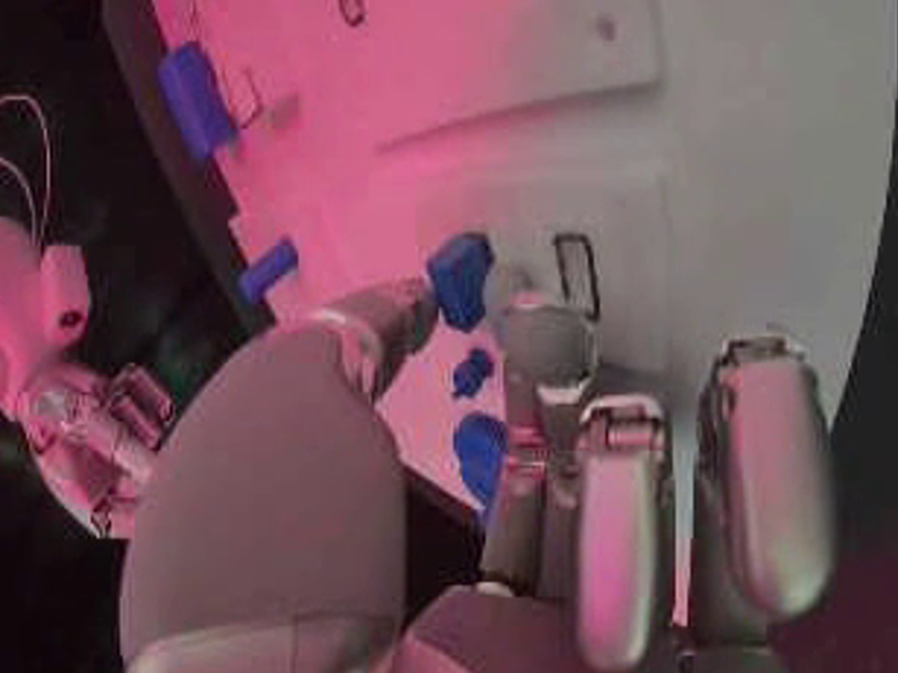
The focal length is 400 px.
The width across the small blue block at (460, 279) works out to 0.019 m.
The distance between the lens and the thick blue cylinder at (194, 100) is 0.188 m.
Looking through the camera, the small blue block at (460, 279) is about 0.124 m away.
